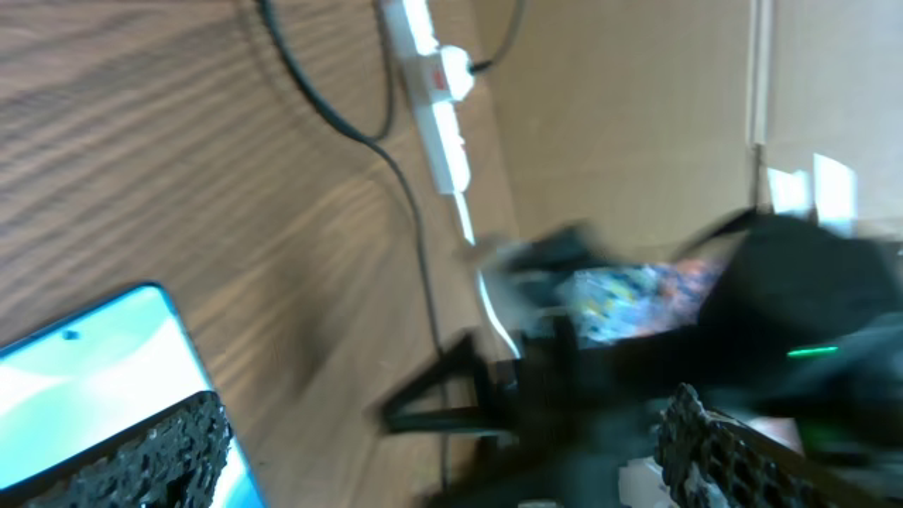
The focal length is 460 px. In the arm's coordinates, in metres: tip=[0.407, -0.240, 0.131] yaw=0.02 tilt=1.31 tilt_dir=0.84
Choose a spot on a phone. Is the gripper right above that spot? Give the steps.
Phone: pixel (99, 371)
Going straight down, the gripper lands at: (39, 411)
Offset right in the picture ≈ 0.014 m
Offset up in the picture ≈ 0.014 m
Picture right, in the arm's axes = (cos(yaw), sin(yaw)) = (cos(0.02), sin(0.02)) = (1.000, 0.020)
Picture up, in the arm's axes = (-sin(yaw), cos(yaw)) = (-0.020, 1.000)
Move = offset right × picture right + offset up × picture up = 0.014 × (1.000, 0.020) + 0.014 × (-0.020, 1.000) = (0.014, 0.014) m
Goal = tip + move = (0.407, -0.240) + (0.014, 0.014) = (0.421, -0.226) m
Distance to move = √(0.014² + 0.014²) = 0.01980 m
Lined up (within 0.02 m)? 0.01980 < 0.02, so yes
